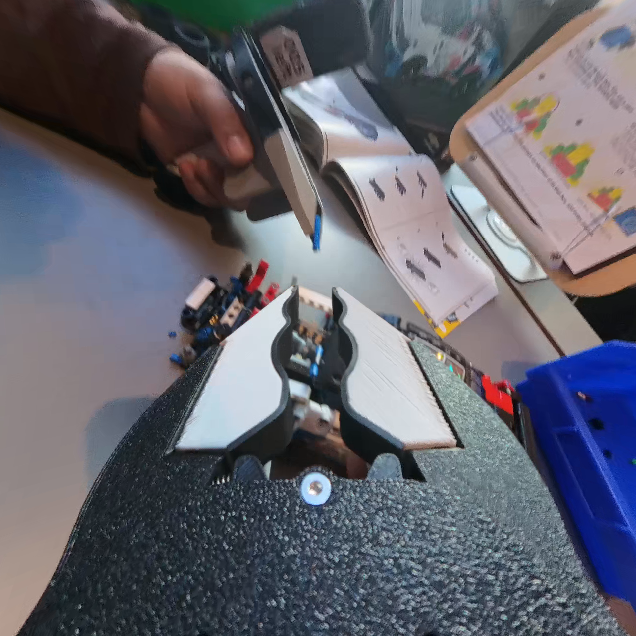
1. Along the viewing direction, how far away is the spot at pixel (75, 94), in centimeters? Format: JSON
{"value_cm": 20.0}
2. closer to camera: the spot at pixel (355, 596) or the spot at pixel (137, 197)? Format: JSON
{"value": "spot at pixel (355, 596)"}
3. How far away does the spot at pixel (24, 560) sit from the point where this was shot, in centimeters? Format: JSON
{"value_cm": 12.0}
4. How much greater is the camera distance to the spot at pixel (421, 64) than to the spot at pixel (169, 221), in centimeters? Format: JSON
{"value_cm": 30.9}
5. Estimate the camera's range to the spot at pixel (606, 86). [centimeters] Format: JSON
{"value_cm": 35.0}
